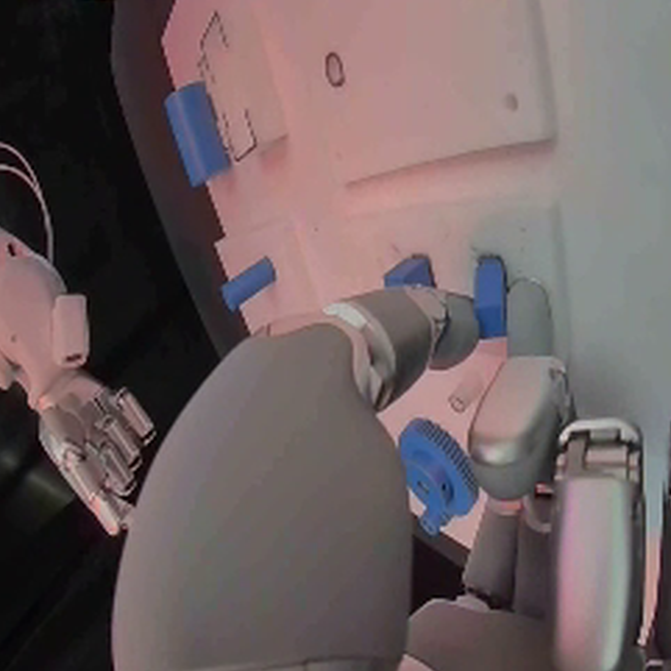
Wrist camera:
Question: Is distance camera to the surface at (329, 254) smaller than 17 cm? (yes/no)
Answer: No.

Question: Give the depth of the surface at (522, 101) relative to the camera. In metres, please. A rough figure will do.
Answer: Its depth is about 0.10 m.

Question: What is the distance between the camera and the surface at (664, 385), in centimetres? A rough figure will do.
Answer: It's about 9 cm away.

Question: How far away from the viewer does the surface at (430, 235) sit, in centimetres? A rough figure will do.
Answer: I'd say 15 cm.

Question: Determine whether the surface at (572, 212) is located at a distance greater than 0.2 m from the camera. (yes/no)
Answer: No.

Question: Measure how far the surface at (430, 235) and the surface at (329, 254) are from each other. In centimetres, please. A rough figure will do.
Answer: Somewhere around 9 cm.

